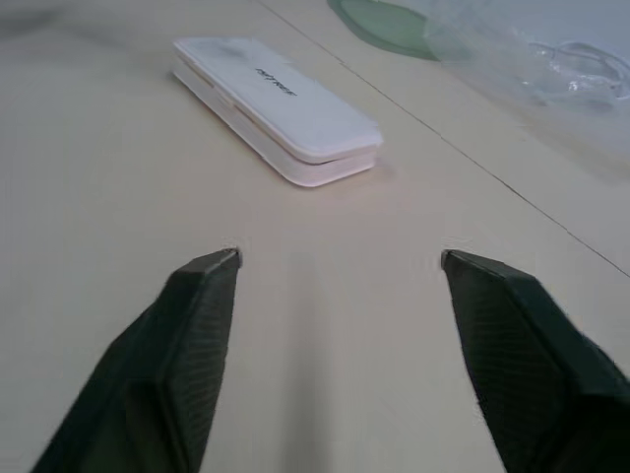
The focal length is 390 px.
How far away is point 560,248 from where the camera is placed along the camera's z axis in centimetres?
28.1

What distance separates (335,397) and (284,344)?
0.030 metres

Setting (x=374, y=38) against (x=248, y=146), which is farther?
(x=374, y=38)

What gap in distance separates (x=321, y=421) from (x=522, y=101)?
473mm

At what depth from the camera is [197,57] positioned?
26.6 centimetres

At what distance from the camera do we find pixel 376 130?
0.852ft

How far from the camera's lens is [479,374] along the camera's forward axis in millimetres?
78

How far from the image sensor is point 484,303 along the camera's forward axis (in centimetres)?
7.7

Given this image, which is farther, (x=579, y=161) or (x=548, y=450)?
(x=579, y=161)

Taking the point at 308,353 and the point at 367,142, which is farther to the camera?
the point at 367,142

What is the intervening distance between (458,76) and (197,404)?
0.511 meters

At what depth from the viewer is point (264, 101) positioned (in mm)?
246

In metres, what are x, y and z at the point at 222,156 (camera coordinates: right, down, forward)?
(-0.056, -0.051, 0.248)

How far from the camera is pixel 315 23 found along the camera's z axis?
47.4 cm

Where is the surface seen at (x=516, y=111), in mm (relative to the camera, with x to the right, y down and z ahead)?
(240, -145, 449)

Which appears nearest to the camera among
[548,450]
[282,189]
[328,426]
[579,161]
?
[548,450]

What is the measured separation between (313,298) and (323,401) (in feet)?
0.160

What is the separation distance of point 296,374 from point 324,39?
15.78 inches

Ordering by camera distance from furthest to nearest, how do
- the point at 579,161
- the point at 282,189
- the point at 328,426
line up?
the point at 579,161 > the point at 282,189 > the point at 328,426

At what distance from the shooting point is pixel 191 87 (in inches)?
10.87

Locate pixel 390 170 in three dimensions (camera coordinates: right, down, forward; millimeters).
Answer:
(60, -49, 291)

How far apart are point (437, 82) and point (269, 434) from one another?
432 mm

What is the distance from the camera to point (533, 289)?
2.72 inches
